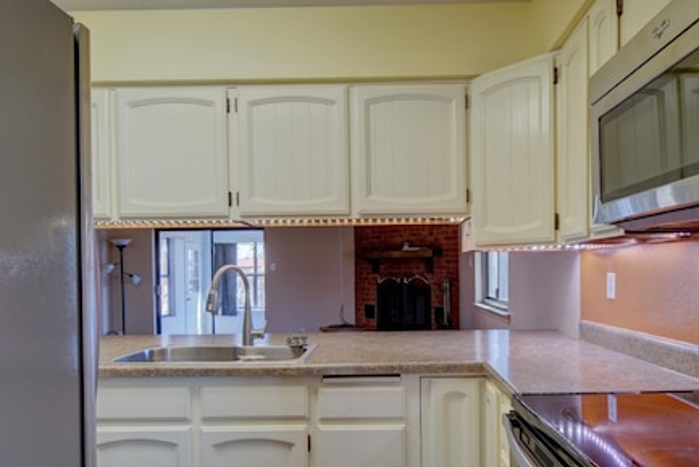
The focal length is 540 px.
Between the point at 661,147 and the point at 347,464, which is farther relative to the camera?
the point at 347,464

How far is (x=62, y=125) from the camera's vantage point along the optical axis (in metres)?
0.89

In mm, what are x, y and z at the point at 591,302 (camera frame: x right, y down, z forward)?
(1002, 287, 2140)

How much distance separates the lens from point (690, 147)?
3.20ft

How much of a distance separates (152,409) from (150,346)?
0.56 m

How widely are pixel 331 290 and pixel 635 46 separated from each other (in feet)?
17.0

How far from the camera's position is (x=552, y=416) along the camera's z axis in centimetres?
110

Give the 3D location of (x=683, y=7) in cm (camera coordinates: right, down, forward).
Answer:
(62, -42, 100)

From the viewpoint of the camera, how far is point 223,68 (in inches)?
97.1

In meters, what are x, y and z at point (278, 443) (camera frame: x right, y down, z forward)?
(-0.25, 0.75, 1.89)

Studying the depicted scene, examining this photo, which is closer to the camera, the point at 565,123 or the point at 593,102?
the point at 593,102

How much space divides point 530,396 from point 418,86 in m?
1.53

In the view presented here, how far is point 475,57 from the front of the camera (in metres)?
2.39

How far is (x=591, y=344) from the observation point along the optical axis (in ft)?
6.69

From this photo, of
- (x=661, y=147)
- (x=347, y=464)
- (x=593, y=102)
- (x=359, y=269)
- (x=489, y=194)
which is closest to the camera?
(x=661, y=147)

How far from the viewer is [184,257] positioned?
24.8ft

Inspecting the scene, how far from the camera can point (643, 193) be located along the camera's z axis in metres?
1.14

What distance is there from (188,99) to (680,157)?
2047 millimetres

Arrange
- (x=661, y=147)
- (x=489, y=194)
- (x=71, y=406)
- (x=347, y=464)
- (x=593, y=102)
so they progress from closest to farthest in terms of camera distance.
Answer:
(x=71, y=406) → (x=661, y=147) → (x=593, y=102) → (x=347, y=464) → (x=489, y=194)

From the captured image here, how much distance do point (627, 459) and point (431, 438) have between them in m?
1.09

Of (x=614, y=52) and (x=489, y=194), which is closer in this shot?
(x=614, y=52)

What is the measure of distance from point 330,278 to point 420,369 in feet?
14.3

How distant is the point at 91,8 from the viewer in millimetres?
2547
